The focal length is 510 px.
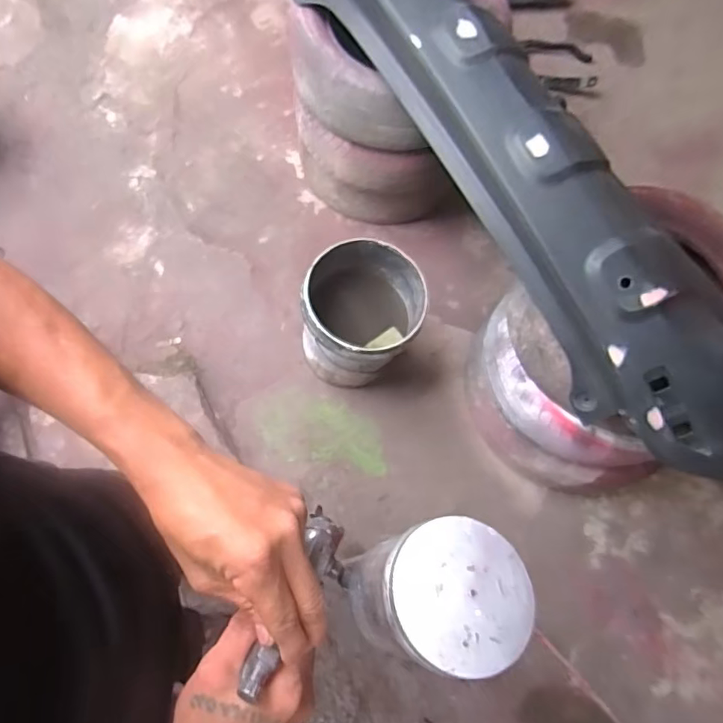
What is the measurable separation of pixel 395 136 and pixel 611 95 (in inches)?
45.79

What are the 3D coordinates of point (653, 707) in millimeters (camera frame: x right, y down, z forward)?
(750, 912, 1382)

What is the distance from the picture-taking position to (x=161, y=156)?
1.67 m

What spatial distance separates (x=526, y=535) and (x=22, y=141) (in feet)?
6.55

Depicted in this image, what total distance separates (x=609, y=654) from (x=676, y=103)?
194.5 centimetres

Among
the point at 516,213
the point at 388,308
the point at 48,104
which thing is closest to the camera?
the point at 516,213

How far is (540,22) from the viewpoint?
6.850 ft

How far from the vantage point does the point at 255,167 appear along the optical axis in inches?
68.28

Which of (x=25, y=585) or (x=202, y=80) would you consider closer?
(x=25, y=585)

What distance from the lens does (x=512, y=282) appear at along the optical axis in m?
1.60

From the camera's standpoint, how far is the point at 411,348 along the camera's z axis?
159.2 centimetres

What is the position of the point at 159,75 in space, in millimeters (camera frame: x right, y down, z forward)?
(-710, -978, 1784)

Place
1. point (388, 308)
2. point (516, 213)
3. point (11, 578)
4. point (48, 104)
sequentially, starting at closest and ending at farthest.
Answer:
point (11, 578)
point (516, 213)
point (388, 308)
point (48, 104)

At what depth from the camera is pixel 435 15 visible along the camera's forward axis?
3.488 feet

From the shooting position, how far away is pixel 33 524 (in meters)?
0.35

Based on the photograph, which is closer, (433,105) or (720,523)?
(433,105)

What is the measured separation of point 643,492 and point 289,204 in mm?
1384

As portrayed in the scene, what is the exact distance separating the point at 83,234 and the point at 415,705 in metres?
1.68

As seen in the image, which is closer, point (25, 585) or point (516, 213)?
point (25, 585)

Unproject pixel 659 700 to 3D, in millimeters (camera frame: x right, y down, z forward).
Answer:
(774, 902, 1397)

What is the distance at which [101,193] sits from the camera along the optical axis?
5.335 feet

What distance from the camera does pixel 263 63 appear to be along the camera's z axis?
1.87 meters

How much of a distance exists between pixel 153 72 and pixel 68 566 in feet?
6.24
